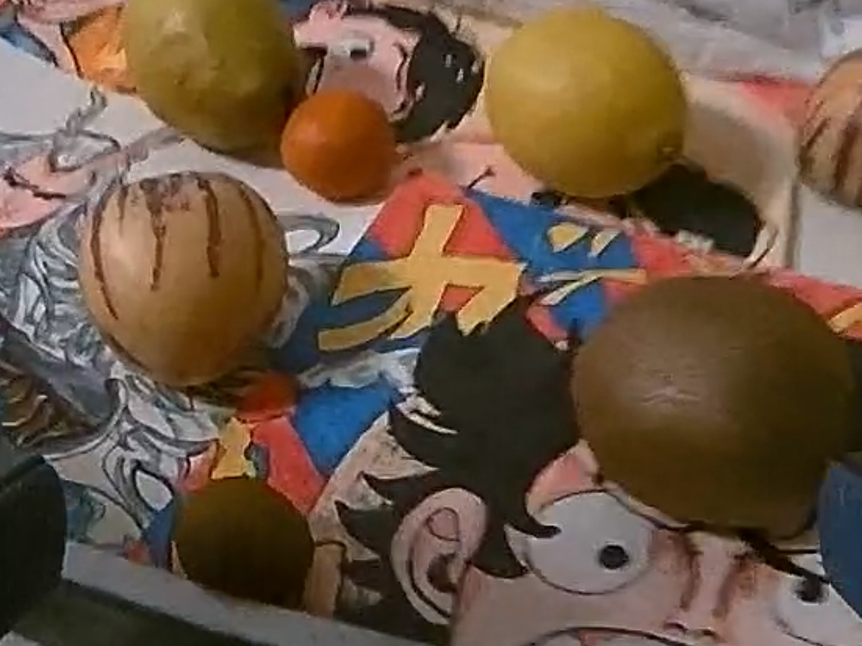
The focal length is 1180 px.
Input: Would panning the wrist camera slightly left bring the lemon nearer the image centre?
Output: No.
Input: If pixel size alone were used to judge real size, would that method overestimate or underestimate the brown round fruit at (712,399) relative to the green-yellow mango?
Output: Overestimate.
Input: Suppose the striped tan melon gets towed away from the brown round fruit at (712,399). Which side of the striped tan melon is at the front, left or right?
Output: Left.
Input: Put a dot at the midpoint of the green-yellow mango and the brown round fruit at (712,399): is the brown round fruit at (712,399) to the dot's left or right?
Output: Right.
Input: Trimming the image upward from its lower edge, which of the lemon or the brown round fruit at (712,399) is the last to be trimmed off?
Output: The lemon.
Input: Suppose you skip the green-yellow mango except when it is nearer the camera than the brown round fruit at (712,399). Do you skip the green-yellow mango?
Output: Yes.
